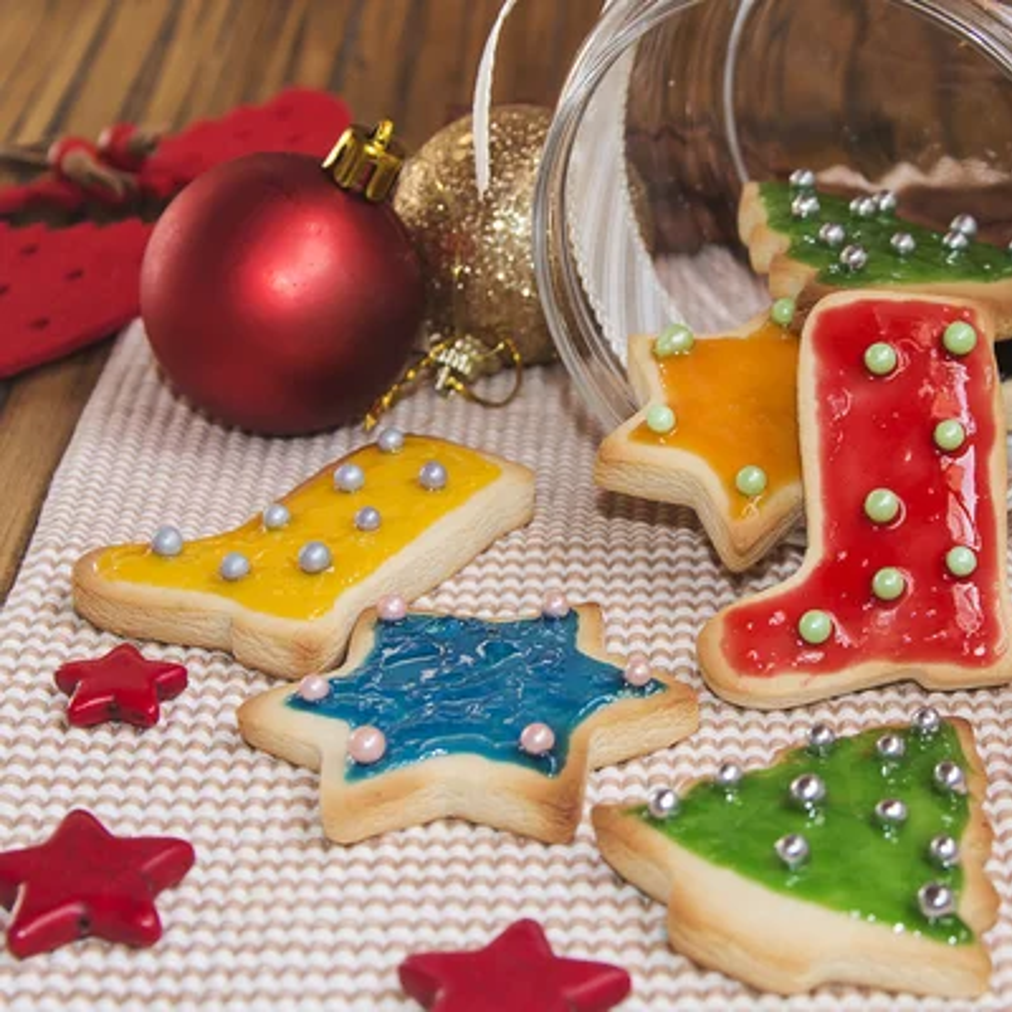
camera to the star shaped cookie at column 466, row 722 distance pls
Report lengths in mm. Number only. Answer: 421
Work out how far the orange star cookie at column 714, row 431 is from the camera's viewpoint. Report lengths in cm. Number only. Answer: 46.1
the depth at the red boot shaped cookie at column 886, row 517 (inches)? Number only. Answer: 17.4
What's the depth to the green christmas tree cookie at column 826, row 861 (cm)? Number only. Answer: 39.9
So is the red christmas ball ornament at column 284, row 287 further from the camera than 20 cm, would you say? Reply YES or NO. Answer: YES
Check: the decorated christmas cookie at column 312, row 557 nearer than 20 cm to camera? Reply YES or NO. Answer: NO
